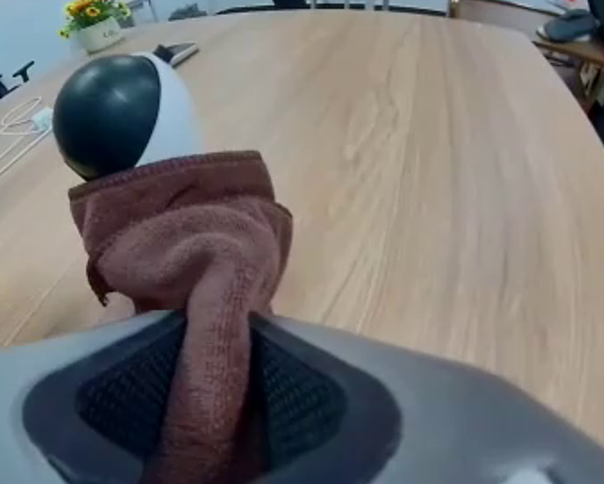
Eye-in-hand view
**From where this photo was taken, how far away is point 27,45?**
Approx. 1.170 meters.

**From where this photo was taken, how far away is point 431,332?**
Approx. 0.135 meters.

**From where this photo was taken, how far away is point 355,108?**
Approx. 0.236 meters.

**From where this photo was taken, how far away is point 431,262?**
Approx. 0.155 meters.

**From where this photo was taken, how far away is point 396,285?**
Approx. 0.148 meters.

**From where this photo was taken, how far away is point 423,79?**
Approx. 0.267 meters.

